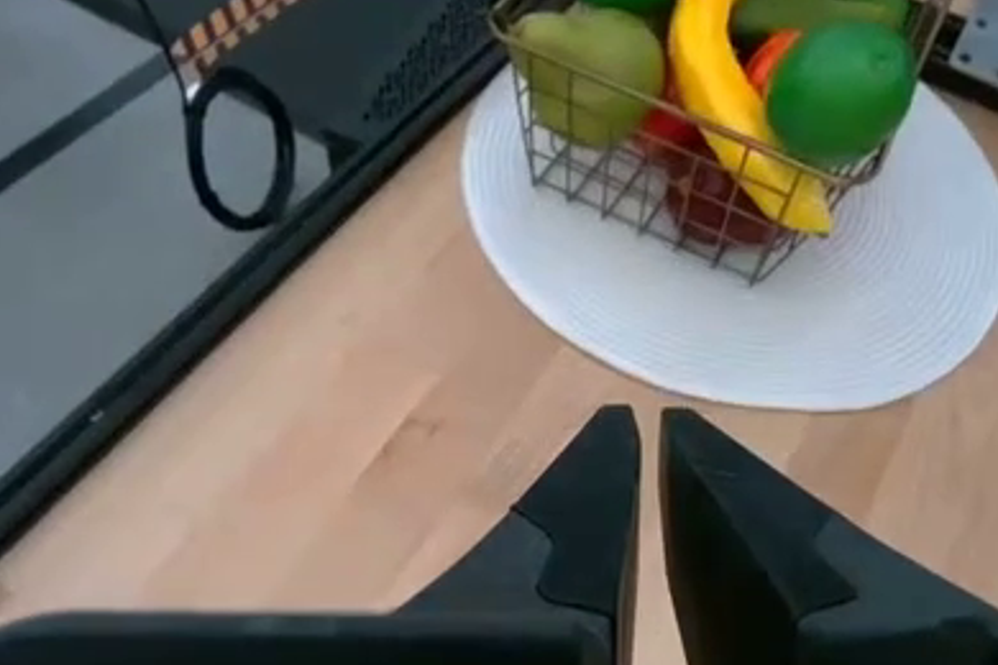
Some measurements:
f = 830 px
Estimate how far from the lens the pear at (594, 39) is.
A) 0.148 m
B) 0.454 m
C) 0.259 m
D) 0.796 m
B

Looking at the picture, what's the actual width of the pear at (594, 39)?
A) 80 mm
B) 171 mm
A

